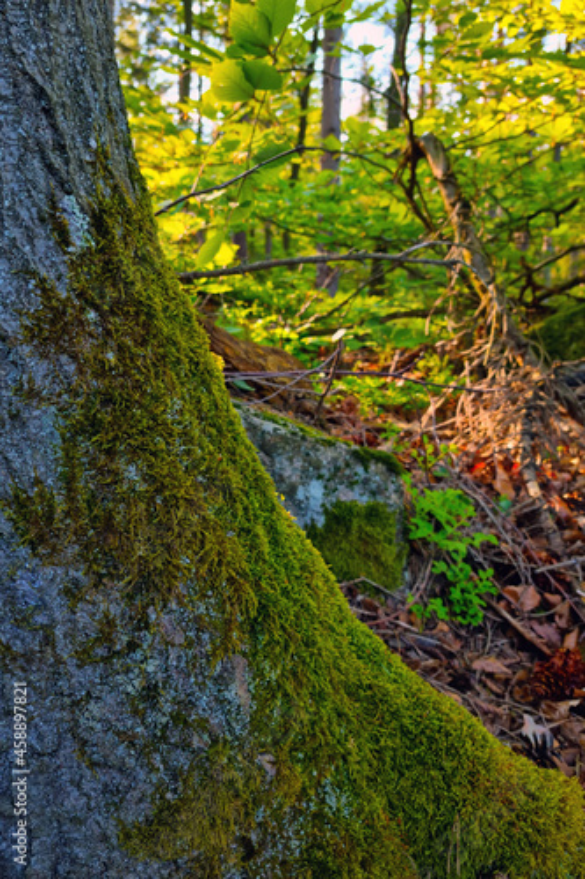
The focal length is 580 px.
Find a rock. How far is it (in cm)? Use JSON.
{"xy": [336, 494], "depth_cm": 112.1}
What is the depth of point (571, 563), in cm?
120.2
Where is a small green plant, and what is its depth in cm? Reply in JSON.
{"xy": [452, 547], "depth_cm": 111.2}
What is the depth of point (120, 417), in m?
0.55
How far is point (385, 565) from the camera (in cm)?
112.4
